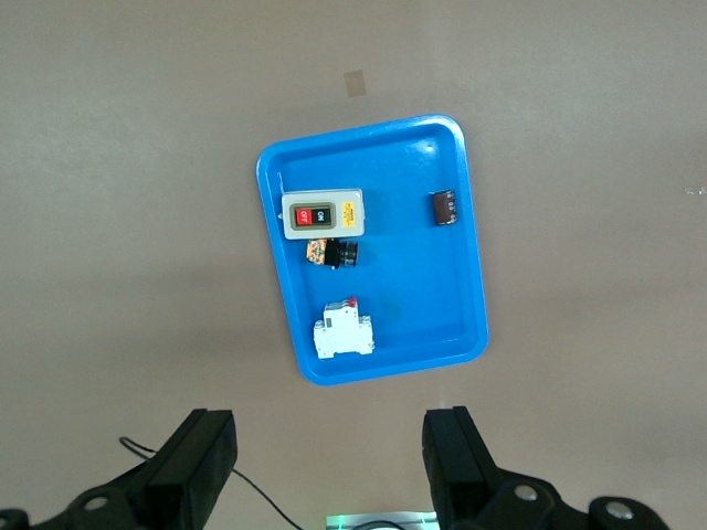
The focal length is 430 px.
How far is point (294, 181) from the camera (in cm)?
57.0
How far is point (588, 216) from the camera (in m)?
0.581
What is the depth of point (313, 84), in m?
0.544
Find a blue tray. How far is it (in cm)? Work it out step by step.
Position in the image: (415, 276)
Edges: (355, 129), (398, 373)
Apparent size = sqrt((398 - 355)**2 + (373 - 129)**2) = 248 px
Real size ~ 33.2 cm
Distance from the camera = focal length * real size / apparent size = 430 * 33.2 / 248 = 57.6 cm
